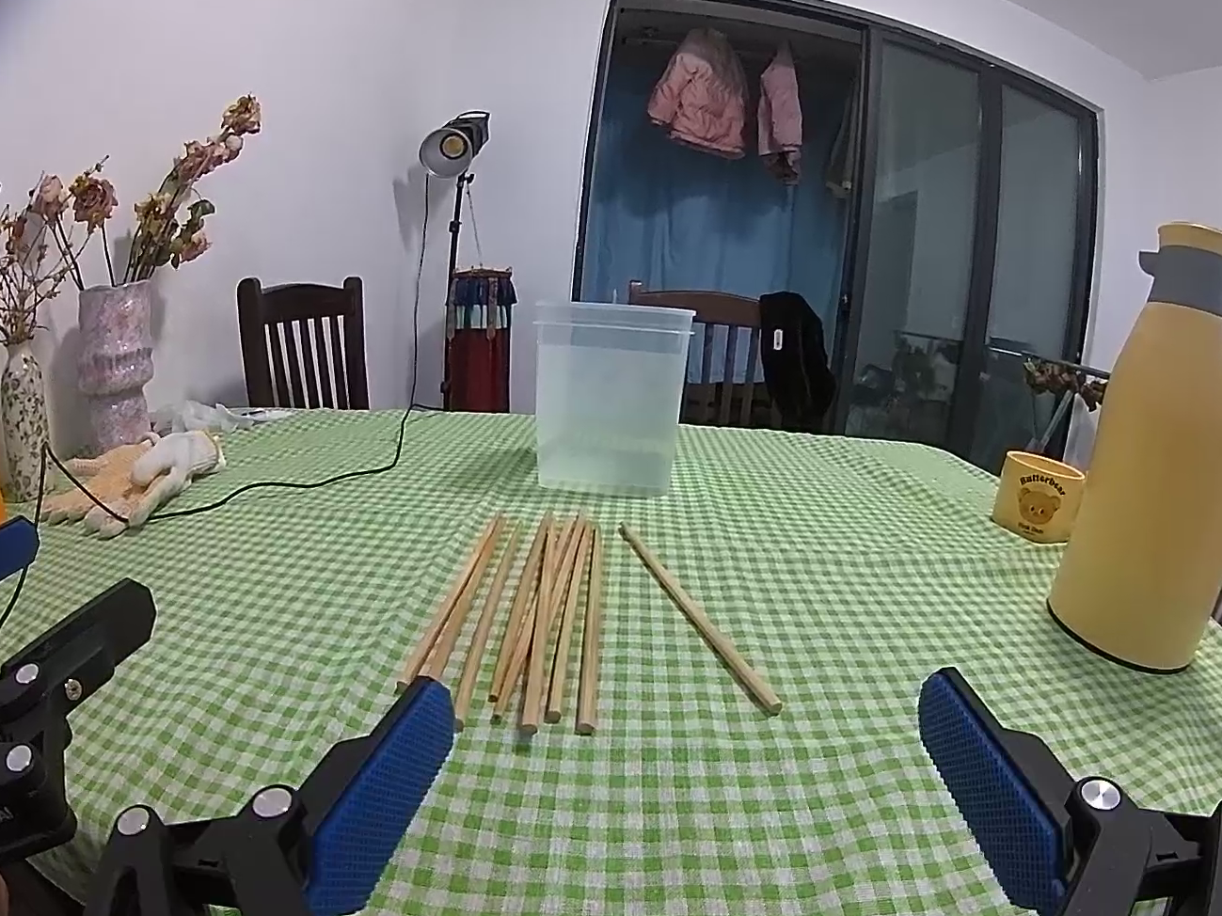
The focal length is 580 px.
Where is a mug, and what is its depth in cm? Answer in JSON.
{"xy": [1039, 497], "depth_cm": 50.9}
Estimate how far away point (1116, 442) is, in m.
0.312
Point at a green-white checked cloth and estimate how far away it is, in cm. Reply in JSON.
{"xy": [704, 883], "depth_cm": 16.7}
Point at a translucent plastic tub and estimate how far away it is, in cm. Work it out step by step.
Pixel: (610, 373)
Edges: (537, 392), (680, 403)
Span in pixels = sqrt((680 - 537)^2 + (403 - 392)^2) = 143 px
Actual span ≈ 13.1 cm
Depth = focal length * actual span / span in pixels = 580 * 13.1 / 143 = 53.1 cm
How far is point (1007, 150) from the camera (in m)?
1.897
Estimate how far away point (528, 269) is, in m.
1.868
